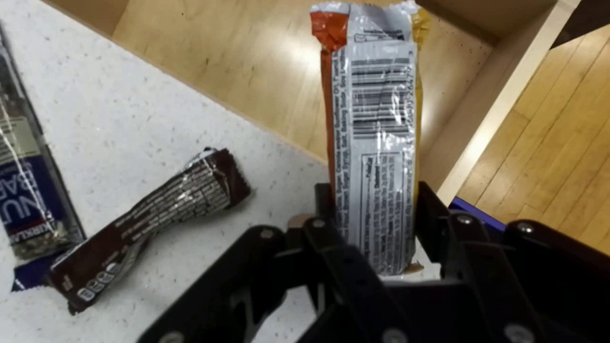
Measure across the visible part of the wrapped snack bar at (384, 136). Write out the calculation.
Actual span: about 3.7 cm
Edges: (326, 141), (418, 134)
Span in the image = sqrt((418 - 326)^2 + (141 - 134)^2) = 92 px
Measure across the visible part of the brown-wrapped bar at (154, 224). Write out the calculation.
Actual span: about 11.9 cm
Edges: (61, 294), (237, 164)
Span in the image = sqrt((237 - 61)^2 + (294 - 164)^2) = 219 px
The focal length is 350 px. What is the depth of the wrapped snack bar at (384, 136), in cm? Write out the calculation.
Depth = focal length * actual span / span in the image = 350 * 3.7 / 92 = 14.1 cm
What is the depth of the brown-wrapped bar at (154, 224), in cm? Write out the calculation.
Depth = focal length * actual span / span in the image = 350 * 11.9 / 219 = 19.0 cm
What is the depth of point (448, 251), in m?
0.118
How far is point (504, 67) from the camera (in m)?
0.265
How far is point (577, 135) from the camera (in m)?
0.978
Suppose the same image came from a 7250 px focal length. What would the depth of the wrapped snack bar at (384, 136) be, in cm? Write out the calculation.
Depth = focal length * actual span / span in the image = 7250 * 3.7 / 92 = 291.6 cm
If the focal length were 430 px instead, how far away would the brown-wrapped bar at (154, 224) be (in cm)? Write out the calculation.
Depth = focal length * actual span / span in the image = 430 * 11.9 / 219 = 23.4 cm
